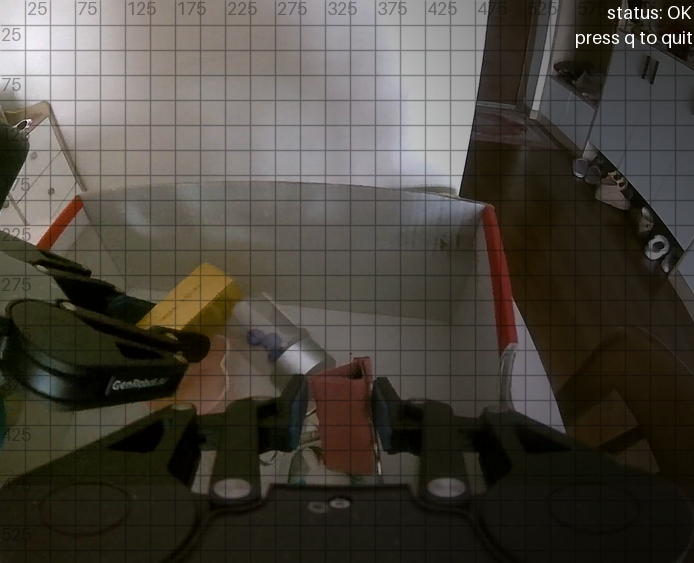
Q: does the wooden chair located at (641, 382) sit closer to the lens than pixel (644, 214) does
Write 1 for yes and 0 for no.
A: 1
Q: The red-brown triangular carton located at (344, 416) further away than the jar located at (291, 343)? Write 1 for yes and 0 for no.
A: 0
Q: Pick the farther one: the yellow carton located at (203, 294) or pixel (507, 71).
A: pixel (507, 71)
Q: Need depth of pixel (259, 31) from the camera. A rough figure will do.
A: 73 cm
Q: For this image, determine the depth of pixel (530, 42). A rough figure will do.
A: 194 cm
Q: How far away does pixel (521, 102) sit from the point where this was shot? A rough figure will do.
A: 229 cm
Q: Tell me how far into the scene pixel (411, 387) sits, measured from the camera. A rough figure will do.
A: 23 cm
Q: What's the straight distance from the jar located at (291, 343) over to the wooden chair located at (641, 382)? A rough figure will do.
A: 29 cm
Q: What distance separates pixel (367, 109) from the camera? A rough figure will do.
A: 93 cm
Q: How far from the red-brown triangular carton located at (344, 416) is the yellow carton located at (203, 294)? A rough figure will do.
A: 13 cm
